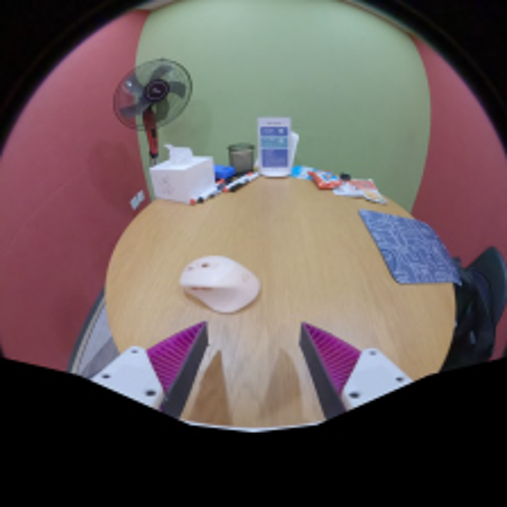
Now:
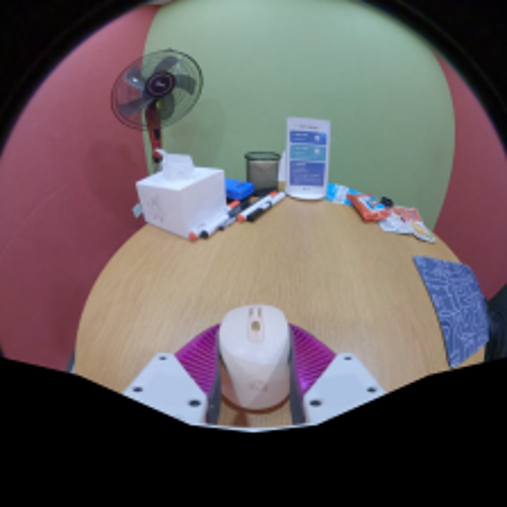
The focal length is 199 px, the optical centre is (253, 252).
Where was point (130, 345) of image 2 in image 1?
[153, 260]
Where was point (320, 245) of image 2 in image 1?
[280, 203]
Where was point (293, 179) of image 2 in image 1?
[264, 163]
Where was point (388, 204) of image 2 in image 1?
[346, 178]
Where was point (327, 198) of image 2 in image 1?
[292, 175]
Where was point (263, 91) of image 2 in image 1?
[245, 92]
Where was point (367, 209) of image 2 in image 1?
[322, 180]
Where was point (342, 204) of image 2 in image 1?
[305, 179]
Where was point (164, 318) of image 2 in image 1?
[176, 243]
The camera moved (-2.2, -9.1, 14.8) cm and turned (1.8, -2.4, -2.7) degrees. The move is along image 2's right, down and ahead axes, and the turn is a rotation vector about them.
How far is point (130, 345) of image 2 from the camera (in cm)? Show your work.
In image 1: (153, 260)
Lens distortion: too large to triangulate
Depth by eye ≈ 17.4 cm
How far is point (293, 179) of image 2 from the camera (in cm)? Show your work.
In image 1: (264, 163)
Lens distortion: too large to triangulate
Depth by eye ≈ 44.4 cm
